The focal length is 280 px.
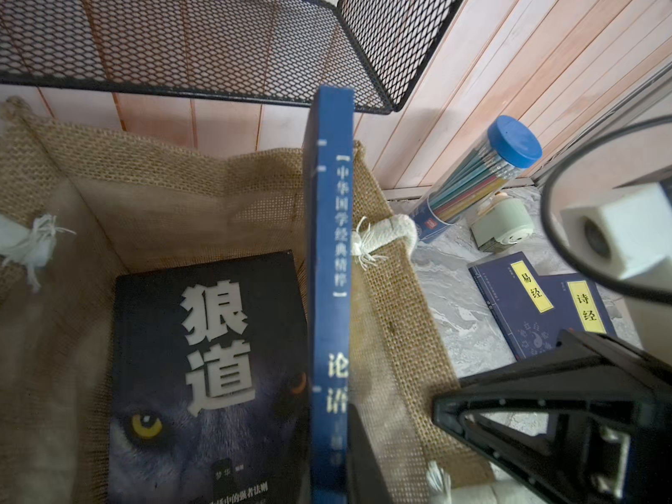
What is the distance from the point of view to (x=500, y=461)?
5.02 inches

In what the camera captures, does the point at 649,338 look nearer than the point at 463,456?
Yes

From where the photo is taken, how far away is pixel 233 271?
9.79 inches

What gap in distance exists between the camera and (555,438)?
12.7cm

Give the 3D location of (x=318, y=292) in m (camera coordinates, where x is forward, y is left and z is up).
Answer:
(0.068, 0.004, -0.009)

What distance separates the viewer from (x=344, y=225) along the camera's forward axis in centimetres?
6.8

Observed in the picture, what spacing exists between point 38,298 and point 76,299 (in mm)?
35

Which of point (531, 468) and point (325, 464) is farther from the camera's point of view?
point (531, 468)

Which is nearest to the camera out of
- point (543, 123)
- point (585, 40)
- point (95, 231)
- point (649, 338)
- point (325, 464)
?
point (325, 464)

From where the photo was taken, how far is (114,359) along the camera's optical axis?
0.653 feet

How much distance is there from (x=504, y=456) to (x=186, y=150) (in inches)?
8.05

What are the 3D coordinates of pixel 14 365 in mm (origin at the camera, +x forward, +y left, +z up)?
(116, 139, -46)

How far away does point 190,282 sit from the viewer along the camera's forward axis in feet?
0.775

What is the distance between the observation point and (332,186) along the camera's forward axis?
0.067 meters

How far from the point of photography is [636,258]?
10.3 centimetres

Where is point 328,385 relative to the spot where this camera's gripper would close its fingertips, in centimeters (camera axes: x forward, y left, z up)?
(-2.5, -0.1, 2.2)

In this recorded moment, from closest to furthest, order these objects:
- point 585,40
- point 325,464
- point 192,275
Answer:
point 325,464
point 192,275
point 585,40

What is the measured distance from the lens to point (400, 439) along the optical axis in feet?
0.499

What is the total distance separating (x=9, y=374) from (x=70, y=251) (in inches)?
2.42

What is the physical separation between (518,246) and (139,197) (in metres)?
0.653

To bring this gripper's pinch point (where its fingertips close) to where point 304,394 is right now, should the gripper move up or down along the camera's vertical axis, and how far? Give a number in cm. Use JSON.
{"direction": "down", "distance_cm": 5.4}

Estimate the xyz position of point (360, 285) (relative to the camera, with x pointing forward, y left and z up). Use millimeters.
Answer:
(179, -15, -20)

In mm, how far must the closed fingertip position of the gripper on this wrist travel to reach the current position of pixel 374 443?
84

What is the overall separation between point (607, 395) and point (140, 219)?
0.250 m

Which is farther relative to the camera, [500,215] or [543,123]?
[543,123]

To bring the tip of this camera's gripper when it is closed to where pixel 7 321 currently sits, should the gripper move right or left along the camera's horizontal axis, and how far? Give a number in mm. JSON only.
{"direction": "left", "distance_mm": 135}

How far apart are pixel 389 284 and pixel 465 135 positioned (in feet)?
1.494
